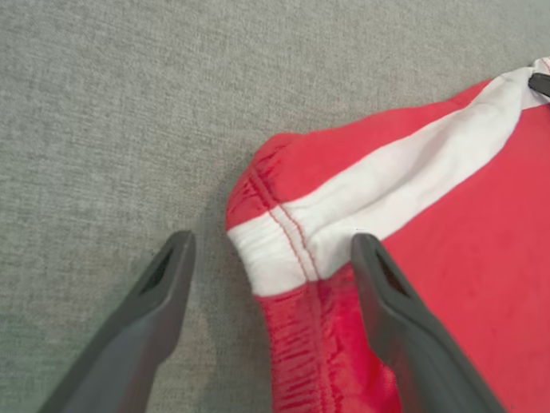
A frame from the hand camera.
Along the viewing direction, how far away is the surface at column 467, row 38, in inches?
It's 9.6 inches away.

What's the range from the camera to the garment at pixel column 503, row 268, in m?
It's about 0.172 metres away.

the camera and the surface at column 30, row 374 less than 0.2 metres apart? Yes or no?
yes

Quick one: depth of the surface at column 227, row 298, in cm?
13.1 centimetres or so.

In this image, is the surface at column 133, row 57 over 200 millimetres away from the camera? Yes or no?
no

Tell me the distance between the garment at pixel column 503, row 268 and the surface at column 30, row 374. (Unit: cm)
approx 18.1 centimetres

